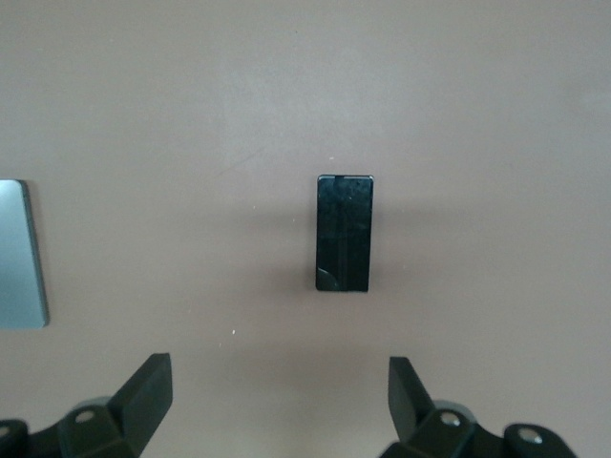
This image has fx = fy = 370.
Which of pixel [163, 437] and pixel [321, 195] is the camera farther from? Tell me briefly.
Answer: For pixel [163, 437] versus pixel [321, 195], the deeper object is pixel [163, 437].
Which of pixel [207, 392] and pixel [558, 148] is the camera farther from? Tell me briefly.
Answer: For pixel [207, 392] versus pixel [558, 148], the deeper object is pixel [207, 392].
how far between pixel [163, 437] and pixel [327, 261]
Measure in inches. Use a full sentence.
Answer: The segment joining pixel [163, 437] and pixel [327, 261] has a length of 14.8 inches.
please estimate depth for pixel [11, 259]
Measure in inches. Use a full sentence.
Answer: Relative to the camera, pixel [11, 259] sits at a depth of 19.8 inches.
How far back from the lens is pixel [327, 261] (inches)? Tell me briefly.
Answer: The image puts pixel [327, 261] at a depth of 19.3 inches.
Can you tell if pixel [477, 255] is more than 9 inches away from the camera? Return a boolean.
Answer: true
